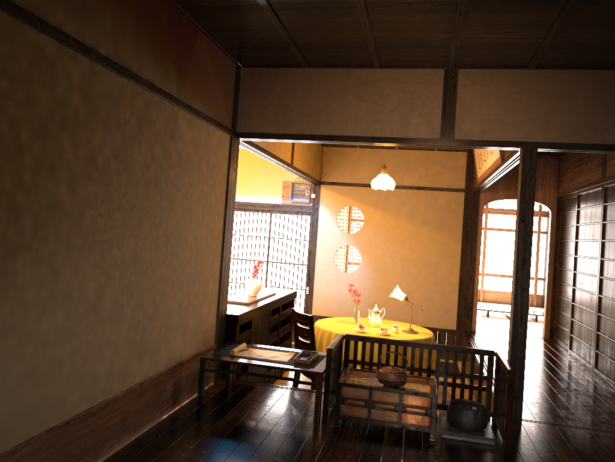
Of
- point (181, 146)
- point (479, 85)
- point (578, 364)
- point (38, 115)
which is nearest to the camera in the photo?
point (38, 115)

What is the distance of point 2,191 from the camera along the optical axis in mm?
2021

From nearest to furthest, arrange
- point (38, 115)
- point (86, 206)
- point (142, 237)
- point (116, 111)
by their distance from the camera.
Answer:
point (38, 115) → point (86, 206) → point (116, 111) → point (142, 237)

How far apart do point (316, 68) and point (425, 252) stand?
4280 mm

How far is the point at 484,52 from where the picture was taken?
3.73 metres

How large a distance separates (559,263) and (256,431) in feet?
18.5

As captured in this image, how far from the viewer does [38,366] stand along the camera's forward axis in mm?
2278

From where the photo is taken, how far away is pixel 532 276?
15488 millimetres

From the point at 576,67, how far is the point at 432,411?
2.65 metres

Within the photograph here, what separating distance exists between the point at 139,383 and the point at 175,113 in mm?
1649

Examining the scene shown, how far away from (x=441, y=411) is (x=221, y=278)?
6.50ft

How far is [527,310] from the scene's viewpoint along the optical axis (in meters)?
3.90

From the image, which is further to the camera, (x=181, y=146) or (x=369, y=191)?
(x=369, y=191)

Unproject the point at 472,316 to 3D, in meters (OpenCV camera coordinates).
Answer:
(2.38, 1.45, 7.68)

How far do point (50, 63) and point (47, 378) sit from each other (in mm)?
1361

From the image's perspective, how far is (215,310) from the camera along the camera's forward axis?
4258mm

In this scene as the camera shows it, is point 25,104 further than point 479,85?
No

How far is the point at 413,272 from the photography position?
7.88 metres

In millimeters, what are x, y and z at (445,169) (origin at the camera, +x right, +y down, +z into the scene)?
(2031, -680, 7846)

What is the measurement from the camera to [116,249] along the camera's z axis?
281cm

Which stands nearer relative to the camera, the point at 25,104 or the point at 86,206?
the point at 25,104

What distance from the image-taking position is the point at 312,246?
26.9 ft

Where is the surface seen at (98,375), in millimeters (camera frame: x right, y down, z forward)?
(-1068, 818, 2725)
